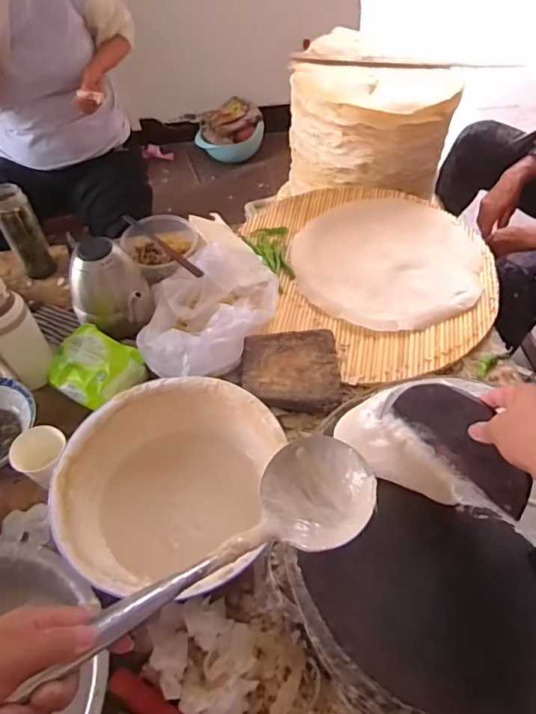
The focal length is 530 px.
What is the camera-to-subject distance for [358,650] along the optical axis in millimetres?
469

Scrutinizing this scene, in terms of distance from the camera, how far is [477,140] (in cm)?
120.4

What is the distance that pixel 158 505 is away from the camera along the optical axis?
26.98 inches

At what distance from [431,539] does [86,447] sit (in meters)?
0.43

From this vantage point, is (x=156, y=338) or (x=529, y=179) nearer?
(x=156, y=338)

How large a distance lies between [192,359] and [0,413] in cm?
30.3

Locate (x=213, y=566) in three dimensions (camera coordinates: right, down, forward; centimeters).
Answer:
(-4.4, 17.0, 43.3)

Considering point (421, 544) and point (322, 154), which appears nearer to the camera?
point (421, 544)

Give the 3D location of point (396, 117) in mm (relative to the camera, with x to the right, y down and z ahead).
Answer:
(237, -441, 982)

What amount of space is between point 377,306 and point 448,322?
11.5 centimetres

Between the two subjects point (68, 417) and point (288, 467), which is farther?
point (68, 417)

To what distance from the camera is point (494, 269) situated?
3.038 ft

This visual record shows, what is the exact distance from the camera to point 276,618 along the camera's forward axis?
62.0 cm

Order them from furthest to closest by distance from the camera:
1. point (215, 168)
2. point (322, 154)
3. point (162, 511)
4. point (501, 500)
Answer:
point (215, 168)
point (322, 154)
point (162, 511)
point (501, 500)

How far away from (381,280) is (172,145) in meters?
1.33

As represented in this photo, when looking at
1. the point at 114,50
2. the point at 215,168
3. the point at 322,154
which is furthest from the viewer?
the point at 215,168

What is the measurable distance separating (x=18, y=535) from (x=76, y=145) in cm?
95.8

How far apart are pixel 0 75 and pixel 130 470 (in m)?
0.97

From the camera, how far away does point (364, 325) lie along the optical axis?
862 millimetres

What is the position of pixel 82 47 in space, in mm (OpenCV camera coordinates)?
(-438, -732, 1259)

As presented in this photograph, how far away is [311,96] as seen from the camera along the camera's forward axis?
1016 millimetres

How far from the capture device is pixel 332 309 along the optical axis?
0.89m

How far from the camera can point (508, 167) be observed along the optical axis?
1.16m
